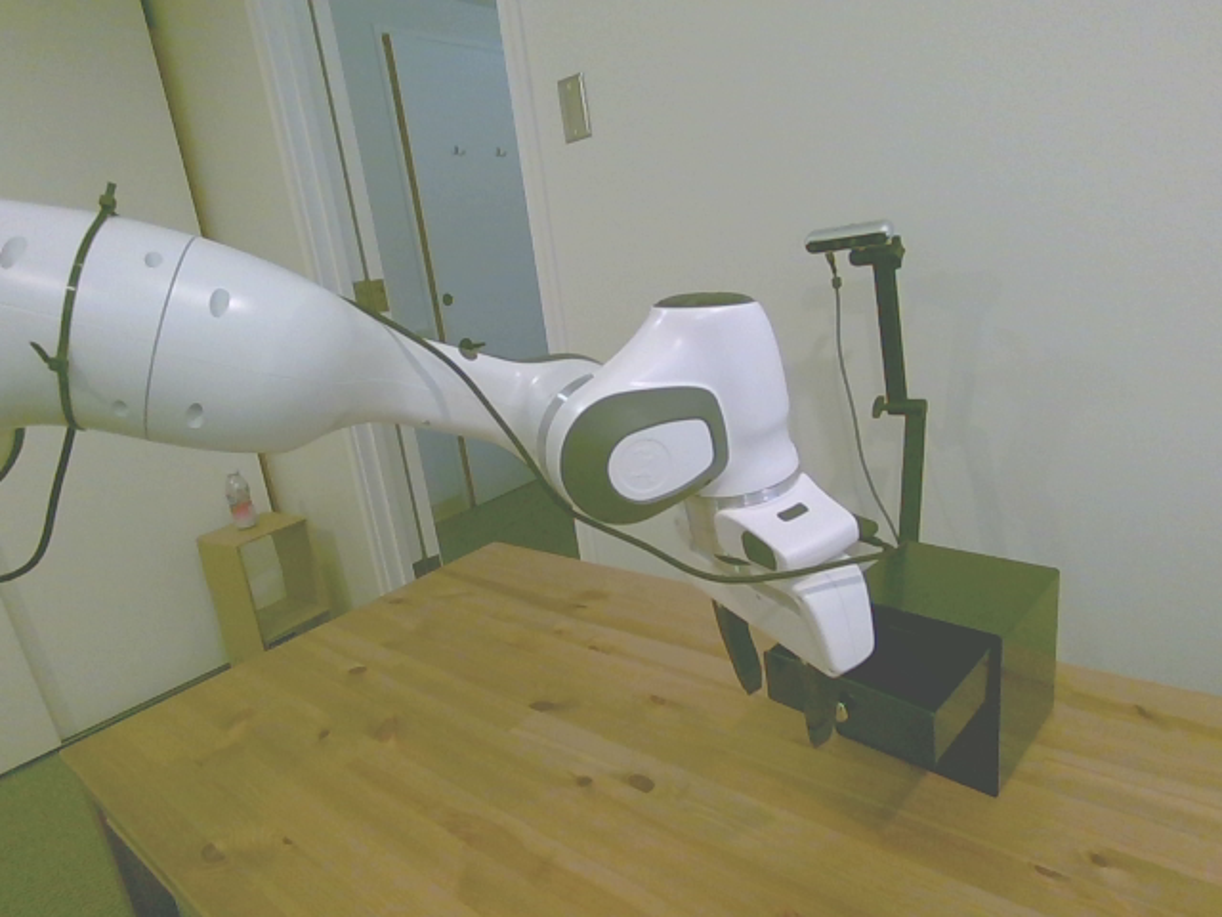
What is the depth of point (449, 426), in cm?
53.6
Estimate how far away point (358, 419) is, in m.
0.480
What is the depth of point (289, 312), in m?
0.377
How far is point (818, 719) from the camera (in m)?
0.560
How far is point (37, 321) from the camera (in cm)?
33.5
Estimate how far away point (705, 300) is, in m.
0.475
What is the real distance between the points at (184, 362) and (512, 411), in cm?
23.4
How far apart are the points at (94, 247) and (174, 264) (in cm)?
3.2
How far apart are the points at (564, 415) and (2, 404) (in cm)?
27.7
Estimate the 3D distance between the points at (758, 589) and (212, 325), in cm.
38.5
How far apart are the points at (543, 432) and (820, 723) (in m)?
0.302
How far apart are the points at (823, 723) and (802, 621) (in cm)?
11.0
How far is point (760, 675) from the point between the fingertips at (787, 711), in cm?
4.2
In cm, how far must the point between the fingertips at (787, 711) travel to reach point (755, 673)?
4.3
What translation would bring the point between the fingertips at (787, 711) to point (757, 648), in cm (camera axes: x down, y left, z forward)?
-4.5, 2.0, 2.5
